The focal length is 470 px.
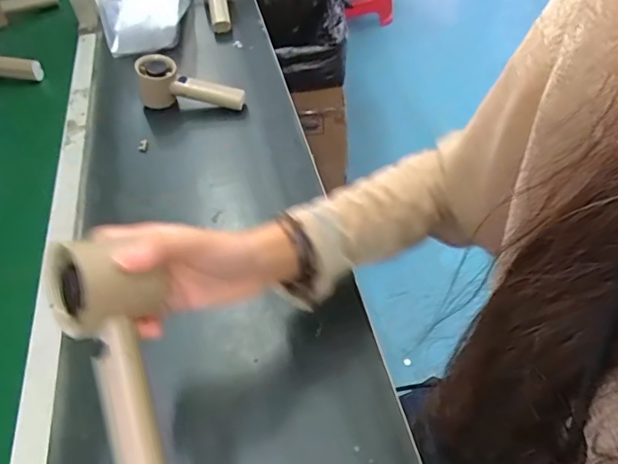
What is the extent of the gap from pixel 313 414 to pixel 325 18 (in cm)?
98.3

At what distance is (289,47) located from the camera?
1015 mm

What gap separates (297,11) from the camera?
1360 mm

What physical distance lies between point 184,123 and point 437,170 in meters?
0.38

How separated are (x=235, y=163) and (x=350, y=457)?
0.38 meters

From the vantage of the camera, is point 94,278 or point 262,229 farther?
point 262,229

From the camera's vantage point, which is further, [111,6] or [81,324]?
[111,6]

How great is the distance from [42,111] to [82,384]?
1.993 ft

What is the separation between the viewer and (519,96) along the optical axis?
29.8 cm

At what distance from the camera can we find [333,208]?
40.2 centimetres

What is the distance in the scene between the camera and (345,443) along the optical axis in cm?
39.9

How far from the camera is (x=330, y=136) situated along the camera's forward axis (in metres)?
1.22

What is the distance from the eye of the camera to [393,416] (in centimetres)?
40.2

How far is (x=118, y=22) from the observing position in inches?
28.53

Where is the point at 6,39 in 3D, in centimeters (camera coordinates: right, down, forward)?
(-60.1, -38.3, 87.6)

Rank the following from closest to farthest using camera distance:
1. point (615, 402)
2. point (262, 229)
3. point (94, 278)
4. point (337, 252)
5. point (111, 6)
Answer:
1. point (615, 402)
2. point (94, 278)
3. point (262, 229)
4. point (337, 252)
5. point (111, 6)

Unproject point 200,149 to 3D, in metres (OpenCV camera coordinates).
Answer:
(-0.150, -0.113, 0.629)

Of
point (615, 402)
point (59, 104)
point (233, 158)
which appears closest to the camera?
point (615, 402)

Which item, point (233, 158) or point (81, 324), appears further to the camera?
point (233, 158)

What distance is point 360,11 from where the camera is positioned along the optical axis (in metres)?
2.12

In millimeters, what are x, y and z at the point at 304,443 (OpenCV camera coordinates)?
(-5, 181, 404)

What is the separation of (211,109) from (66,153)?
0.698 ft

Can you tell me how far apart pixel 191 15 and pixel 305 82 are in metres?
0.33
